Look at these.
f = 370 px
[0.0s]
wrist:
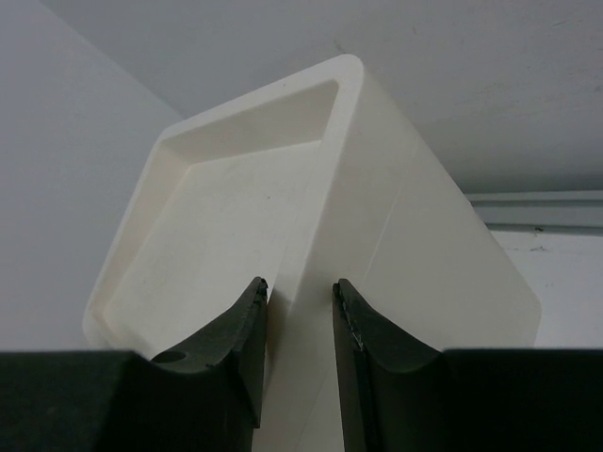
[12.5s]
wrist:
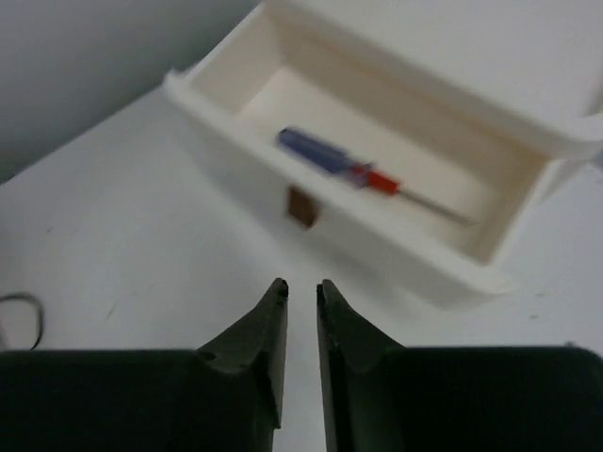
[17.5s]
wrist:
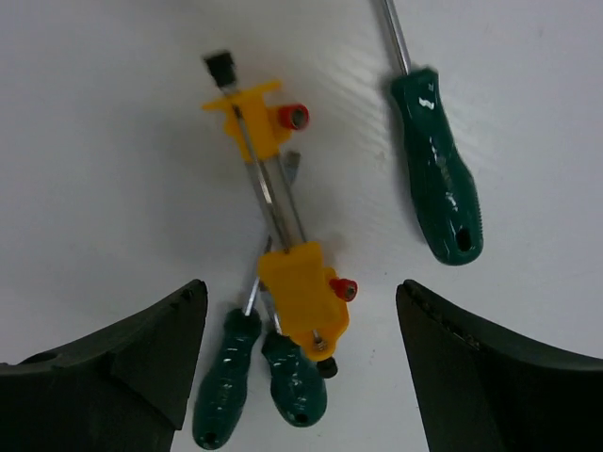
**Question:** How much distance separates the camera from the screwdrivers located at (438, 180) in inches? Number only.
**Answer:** 6.7

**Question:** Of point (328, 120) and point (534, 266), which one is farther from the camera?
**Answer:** point (534, 266)

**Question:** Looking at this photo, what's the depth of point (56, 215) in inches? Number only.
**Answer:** 7.8

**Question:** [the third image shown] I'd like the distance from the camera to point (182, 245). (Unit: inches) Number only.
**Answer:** 8.2

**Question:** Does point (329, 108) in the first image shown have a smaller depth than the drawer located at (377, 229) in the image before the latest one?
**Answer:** yes

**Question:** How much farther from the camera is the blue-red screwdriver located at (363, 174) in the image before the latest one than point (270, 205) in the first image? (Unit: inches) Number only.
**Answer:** 2.2

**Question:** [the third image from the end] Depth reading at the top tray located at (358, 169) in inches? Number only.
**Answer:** 5.5

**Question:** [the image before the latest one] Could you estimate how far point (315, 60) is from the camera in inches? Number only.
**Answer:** 12.8

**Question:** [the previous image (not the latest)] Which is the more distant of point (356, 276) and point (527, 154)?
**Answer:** point (356, 276)

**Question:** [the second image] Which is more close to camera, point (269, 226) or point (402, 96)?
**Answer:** point (402, 96)

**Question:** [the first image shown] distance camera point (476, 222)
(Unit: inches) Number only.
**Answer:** 7.9

